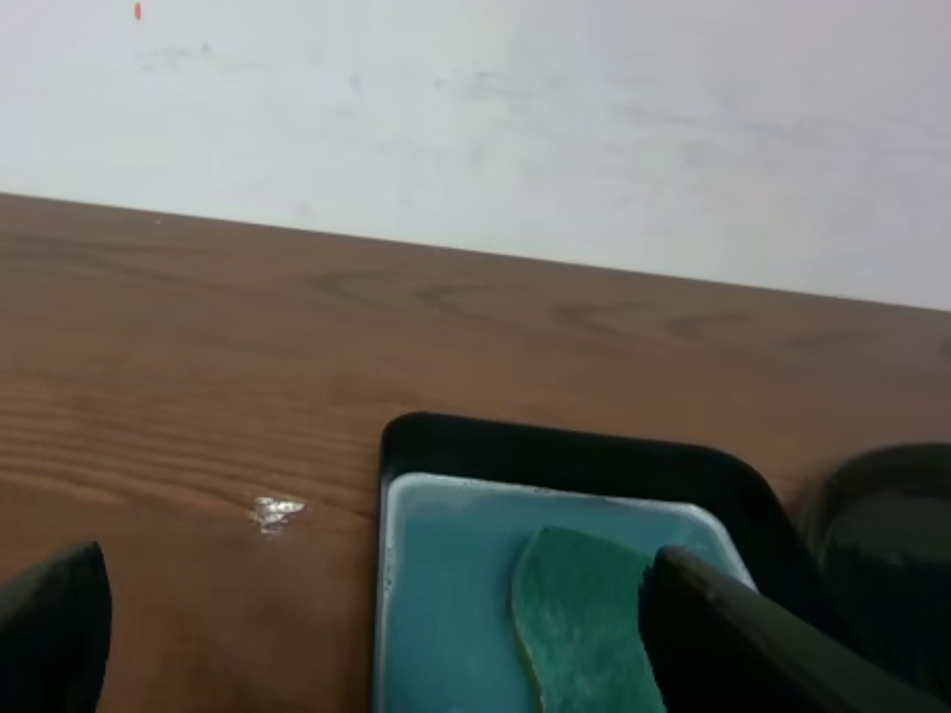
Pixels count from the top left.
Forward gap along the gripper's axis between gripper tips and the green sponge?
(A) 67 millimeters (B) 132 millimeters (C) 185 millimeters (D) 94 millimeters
(B)

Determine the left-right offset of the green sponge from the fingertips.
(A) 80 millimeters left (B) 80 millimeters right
(B)

